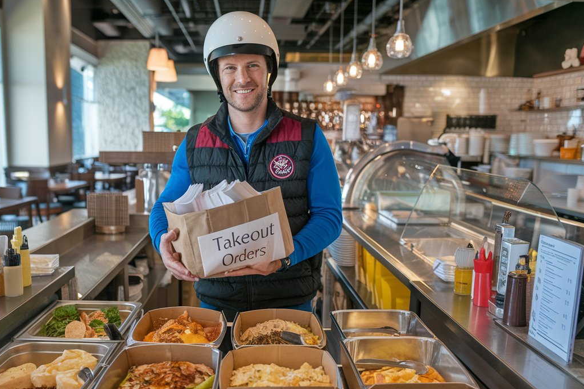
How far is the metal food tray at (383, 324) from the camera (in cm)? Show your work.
Endpoints: (331, 329), (427, 327)
Actual size ≈ 32.7 cm
Size in pixels = √((427 - 331)² + (329 - 327)²) = 96 px
Focal length ≈ 490 px
Distance from the camera = focal length × actual size / size in pixels = 490 × 32.7 / 96 = 166.9 cm
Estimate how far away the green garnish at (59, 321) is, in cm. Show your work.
Endpoints: (75, 305), (46, 336)
Actual size ≈ 15.7 cm
Size in pixels = √((75 - 46)² + (336 - 305)²) = 42 px
Distance from the camera = focal length × actual size / size in pixels = 490 × 15.7 / 42 = 183.2 cm
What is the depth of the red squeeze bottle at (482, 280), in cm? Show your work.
Endpoints: (484, 247), (481, 307)
Actual size ≈ 21.3 cm
Size in pixels = √((484 - 481)² + (307 - 247)²) = 60 px
Distance from the camera = focal length × actual size / size in pixels = 490 × 21.3 / 60 = 173.9 cm
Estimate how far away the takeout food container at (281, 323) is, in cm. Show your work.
Endpoints: (231, 329), (323, 329)
Actual size ≈ 29.8 cm
Size in pixels = 323 - 231 = 92 px
Distance from the camera = focal length × actual size / size in pixels = 490 × 29.8 / 92 = 158.7 cm
